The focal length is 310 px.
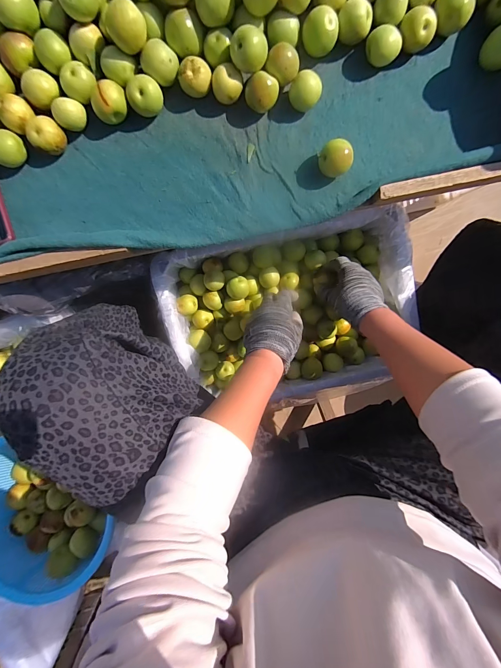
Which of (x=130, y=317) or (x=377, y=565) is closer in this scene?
(x=377, y=565)

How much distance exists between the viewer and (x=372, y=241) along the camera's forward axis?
541 mm

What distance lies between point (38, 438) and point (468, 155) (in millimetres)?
525

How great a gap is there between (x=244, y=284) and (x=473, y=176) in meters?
0.328

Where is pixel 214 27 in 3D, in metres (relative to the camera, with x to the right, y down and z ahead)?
(-0.037, -0.316, 0.314)

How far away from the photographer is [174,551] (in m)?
0.225

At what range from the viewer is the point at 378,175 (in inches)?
14.25

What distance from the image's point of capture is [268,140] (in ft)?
1.170

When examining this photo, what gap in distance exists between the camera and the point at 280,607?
21.4 centimetres

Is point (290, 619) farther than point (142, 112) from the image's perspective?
No

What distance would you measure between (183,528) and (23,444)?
6.38 inches

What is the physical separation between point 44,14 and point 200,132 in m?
0.184

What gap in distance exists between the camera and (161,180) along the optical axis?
36.3cm

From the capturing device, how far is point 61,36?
0.321 meters

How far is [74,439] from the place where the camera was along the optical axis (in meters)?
0.276

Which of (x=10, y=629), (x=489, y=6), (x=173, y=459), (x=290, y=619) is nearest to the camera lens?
(x=290, y=619)

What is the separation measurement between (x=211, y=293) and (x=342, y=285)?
0.221 meters

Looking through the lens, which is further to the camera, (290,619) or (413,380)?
(413,380)

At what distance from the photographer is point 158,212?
36.8 cm

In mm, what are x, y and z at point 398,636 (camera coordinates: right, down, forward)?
(81, 166, 168)

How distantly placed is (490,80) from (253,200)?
0.302 metres

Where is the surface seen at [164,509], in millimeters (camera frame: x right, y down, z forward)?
(-71, 146, 253)

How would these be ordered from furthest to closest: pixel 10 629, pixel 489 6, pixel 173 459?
pixel 10 629 → pixel 489 6 → pixel 173 459
